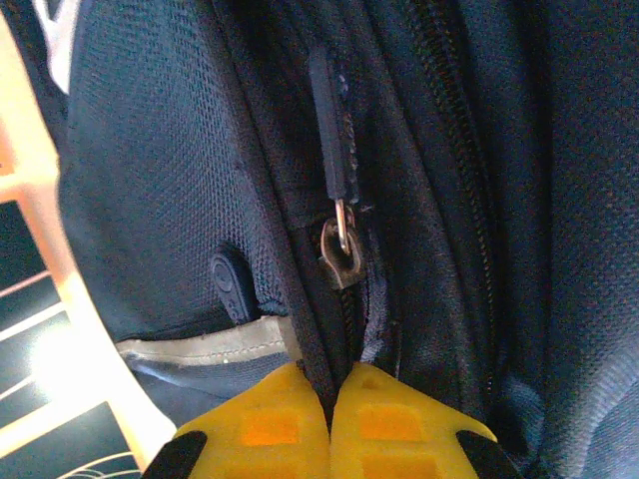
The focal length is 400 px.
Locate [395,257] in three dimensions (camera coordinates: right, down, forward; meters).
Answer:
(0.017, 0.003, 0.090)

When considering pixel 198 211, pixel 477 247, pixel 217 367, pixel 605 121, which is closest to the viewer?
pixel 605 121

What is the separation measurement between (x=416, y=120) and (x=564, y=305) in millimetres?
44

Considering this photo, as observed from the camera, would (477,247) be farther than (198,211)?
No

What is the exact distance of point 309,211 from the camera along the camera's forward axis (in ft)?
0.265

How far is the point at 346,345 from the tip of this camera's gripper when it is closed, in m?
0.015

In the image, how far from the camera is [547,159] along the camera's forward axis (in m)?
0.070

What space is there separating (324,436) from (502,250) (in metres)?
0.051

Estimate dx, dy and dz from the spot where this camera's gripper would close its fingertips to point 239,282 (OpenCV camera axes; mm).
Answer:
(-22, -25, 6)

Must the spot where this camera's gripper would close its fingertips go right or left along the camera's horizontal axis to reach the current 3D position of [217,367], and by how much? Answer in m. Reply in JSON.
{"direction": "left", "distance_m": 0.036}

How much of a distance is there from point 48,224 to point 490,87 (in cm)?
60.8

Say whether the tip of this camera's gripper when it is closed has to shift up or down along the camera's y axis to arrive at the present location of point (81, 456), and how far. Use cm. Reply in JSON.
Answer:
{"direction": "down", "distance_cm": 31.1}

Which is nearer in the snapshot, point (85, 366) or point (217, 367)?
point (217, 367)

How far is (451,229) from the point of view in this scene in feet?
0.264

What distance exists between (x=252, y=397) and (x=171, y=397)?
174 millimetres

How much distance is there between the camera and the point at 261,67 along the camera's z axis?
7.9cm

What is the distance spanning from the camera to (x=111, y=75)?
0.117 metres

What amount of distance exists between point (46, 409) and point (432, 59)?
727 mm

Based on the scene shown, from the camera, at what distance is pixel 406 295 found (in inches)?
3.56

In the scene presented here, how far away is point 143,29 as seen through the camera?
9.5 centimetres

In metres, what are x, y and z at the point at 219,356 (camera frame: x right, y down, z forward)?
(-0.032, 0.036, 0.124)

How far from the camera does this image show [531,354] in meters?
0.083

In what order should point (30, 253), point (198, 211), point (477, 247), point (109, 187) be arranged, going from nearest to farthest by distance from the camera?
point (477, 247) → point (198, 211) → point (109, 187) → point (30, 253)

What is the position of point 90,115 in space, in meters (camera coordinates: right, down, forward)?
(-0.082, -0.046, 0.141)

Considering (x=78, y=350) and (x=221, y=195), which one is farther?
(x=78, y=350)

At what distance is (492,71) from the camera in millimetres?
70

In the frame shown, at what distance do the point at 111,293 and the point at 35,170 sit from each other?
0.410 meters
